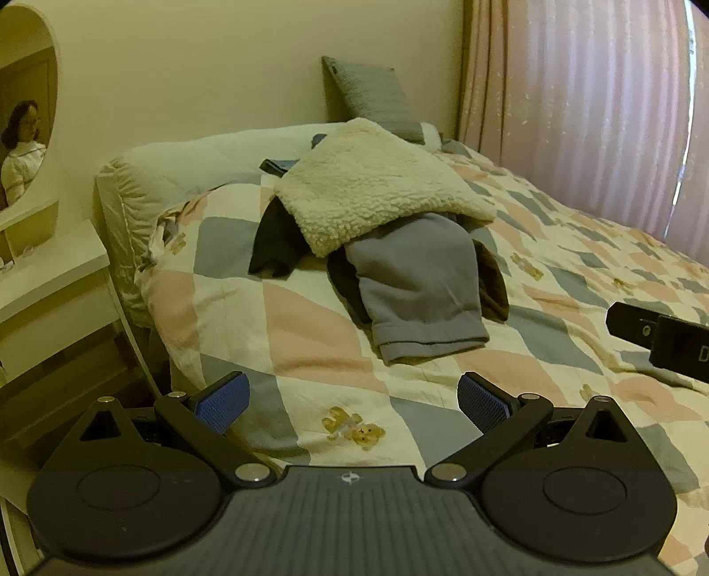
> Locate the checked quilt with one point. Format: JSON
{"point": [306, 337]}
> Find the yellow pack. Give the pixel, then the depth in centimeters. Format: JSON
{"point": null, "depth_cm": null}
> Work out how far pixel (x=586, y=204) is from the camera's viewpoint. Answer in centimeters. Format: JSON
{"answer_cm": 159.6}
> What's the straight distance from pixel (x=165, y=327) over to the grey garment at (x=421, y=288), in centimeters? Format: JSON
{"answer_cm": 40.6}
> Does this frame include the cream fleece? Format: JSON
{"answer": true}
